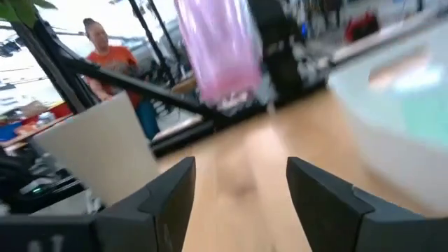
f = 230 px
Aligning the TCP with the leafy green plant at x=17, y=12 requires a shift to the left.
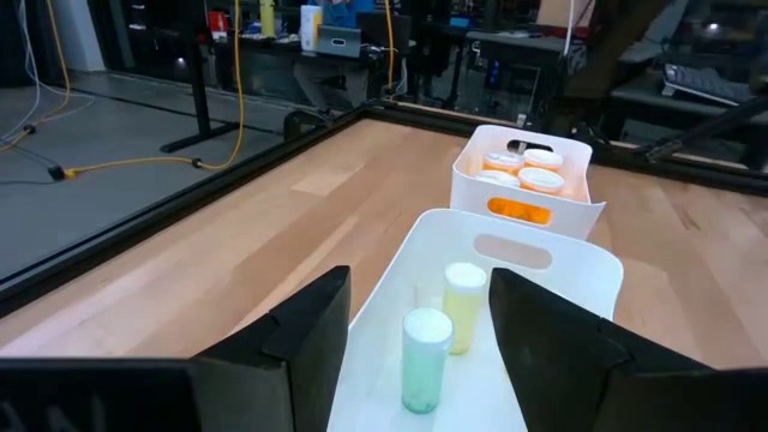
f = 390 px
Aligning the TCP with the white cap at x=465, y=275 requires a shift to the right.
